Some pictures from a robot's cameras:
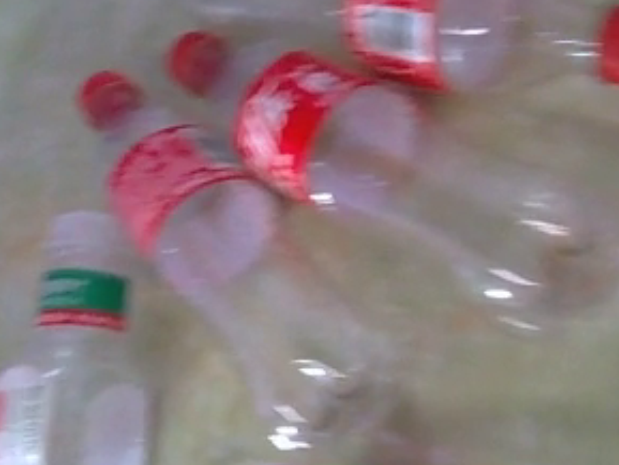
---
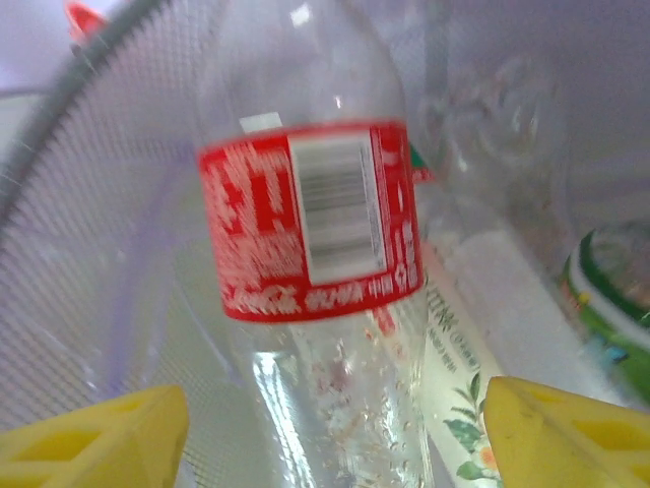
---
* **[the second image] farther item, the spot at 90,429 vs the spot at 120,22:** The spot at 120,22.
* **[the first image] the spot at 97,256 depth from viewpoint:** 0.420 m.
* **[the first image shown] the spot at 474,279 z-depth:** 0.343 m.
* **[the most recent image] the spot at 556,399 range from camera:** 0.077 m.
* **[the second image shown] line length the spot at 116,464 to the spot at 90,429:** 0.010 m.
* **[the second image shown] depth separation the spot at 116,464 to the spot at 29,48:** 0.320 m.
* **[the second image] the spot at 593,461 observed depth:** 0.057 m.
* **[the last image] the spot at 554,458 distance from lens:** 0.065 m.
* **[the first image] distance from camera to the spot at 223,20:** 0.424 m.
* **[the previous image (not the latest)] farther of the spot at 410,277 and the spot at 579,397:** The spot at 410,277.
